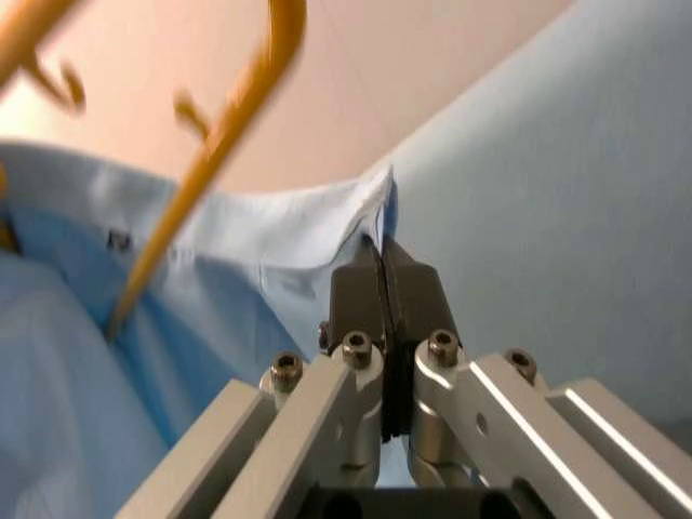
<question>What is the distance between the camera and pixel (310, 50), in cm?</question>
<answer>~60.9 cm</answer>
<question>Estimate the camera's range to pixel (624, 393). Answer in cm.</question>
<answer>~44.8 cm</answer>
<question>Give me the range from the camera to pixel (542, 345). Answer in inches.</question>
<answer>~19.2 in</answer>
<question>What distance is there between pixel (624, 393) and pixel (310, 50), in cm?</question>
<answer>~60.1 cm</answer>
